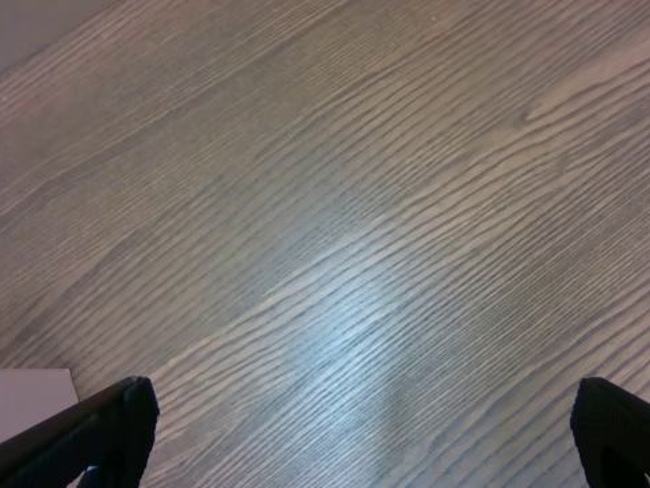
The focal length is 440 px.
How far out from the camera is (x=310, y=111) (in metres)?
0.41

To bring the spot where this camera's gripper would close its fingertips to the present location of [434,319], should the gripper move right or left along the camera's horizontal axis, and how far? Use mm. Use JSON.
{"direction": "right", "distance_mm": 79}

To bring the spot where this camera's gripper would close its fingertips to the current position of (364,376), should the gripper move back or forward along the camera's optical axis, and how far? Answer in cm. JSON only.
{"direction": "forward", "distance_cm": 24.3}

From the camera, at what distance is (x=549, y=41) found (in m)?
0.39

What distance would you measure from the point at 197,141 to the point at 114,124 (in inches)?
3.65

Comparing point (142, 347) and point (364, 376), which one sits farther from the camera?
point (142, 347)

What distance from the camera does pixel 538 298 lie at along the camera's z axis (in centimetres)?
32.8

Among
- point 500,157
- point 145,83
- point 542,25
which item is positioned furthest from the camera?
point 145,83

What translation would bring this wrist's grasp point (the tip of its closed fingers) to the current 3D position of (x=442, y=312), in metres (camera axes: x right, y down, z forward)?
(0.085, 0.019, 0.245)

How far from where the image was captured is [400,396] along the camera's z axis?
0.33m

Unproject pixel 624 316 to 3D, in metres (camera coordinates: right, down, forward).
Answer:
(0.226, 0.055, 0.313)

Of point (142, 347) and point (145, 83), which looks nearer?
point (142, 347)

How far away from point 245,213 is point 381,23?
0.23 metres

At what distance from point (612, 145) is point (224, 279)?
0.35 meters

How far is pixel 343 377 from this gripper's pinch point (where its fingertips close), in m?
0.26

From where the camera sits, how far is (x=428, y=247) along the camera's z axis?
0.36 meters

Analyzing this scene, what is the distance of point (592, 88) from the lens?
1.200ft

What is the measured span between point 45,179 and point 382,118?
33.2cm

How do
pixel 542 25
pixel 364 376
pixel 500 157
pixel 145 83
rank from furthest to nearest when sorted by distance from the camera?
pixel 145 83 → pixel 542 25 → pixel 500 157 → pixel 364 376

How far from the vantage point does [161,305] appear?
38.6cm

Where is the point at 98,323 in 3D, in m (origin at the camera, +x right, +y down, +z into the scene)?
(-0.195, 0.068, 0.393)

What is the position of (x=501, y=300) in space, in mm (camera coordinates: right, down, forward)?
(138, 44, 334)

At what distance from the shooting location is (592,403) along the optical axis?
0.273 ft

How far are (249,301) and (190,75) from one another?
0.789 ft

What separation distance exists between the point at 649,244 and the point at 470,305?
14.8 cm

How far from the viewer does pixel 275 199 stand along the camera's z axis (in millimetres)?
393

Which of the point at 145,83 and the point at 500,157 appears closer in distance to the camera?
the point at 500,157
